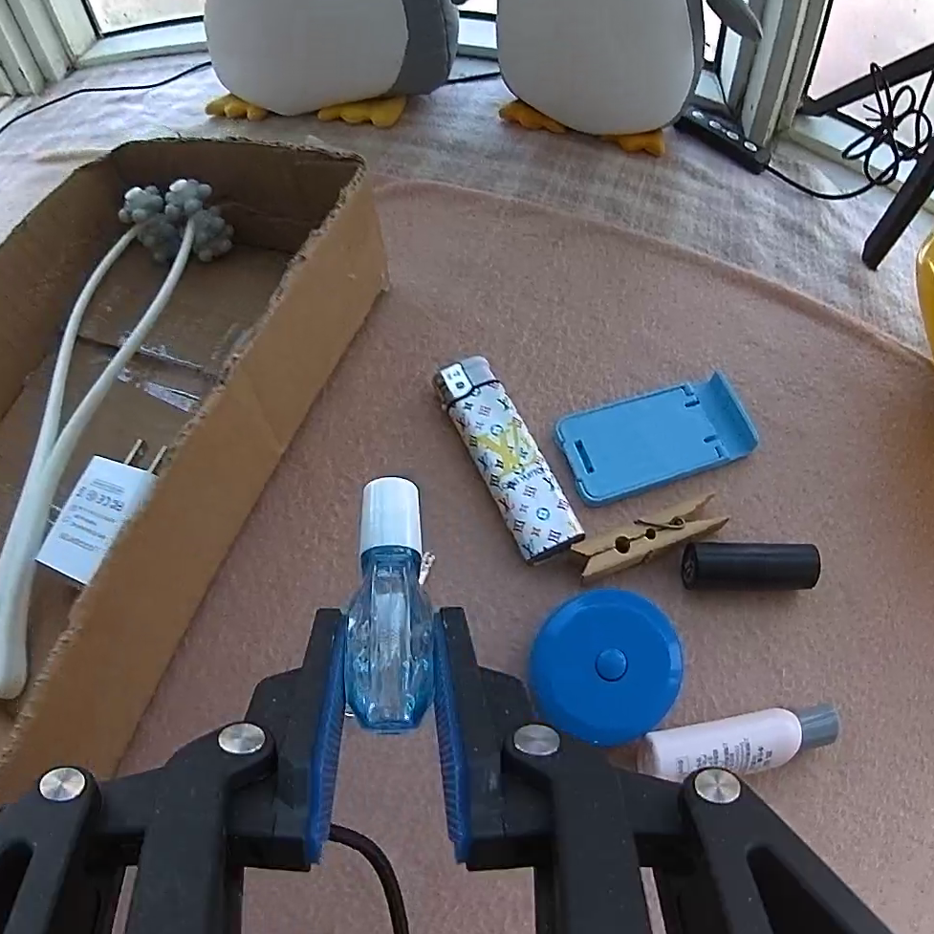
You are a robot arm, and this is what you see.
Which one, the lighter or the blue bottle at [387, 627], is not the rightmost of the two? the blue bottle
Is a rightward move in the image the correct choice for getting from the lighter to the blue bottle at [387, 627]? no
Would a depth camera at this viewpoint give the blue bottle at [387, 627] a lesser depth reading than the lighter? yes
Would cropping away the right half of the photo leave the cardboard box at [111, 648] in it? yes
